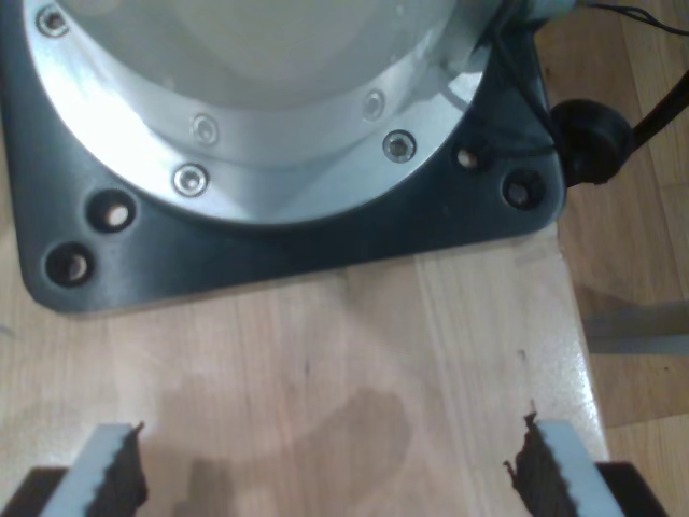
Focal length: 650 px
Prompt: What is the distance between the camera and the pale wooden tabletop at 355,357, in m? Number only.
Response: 0.181

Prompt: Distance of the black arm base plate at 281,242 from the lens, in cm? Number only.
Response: 16.2

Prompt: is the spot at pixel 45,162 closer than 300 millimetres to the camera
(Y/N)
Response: Y.

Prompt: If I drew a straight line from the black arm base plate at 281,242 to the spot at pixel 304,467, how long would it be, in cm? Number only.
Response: 6.2

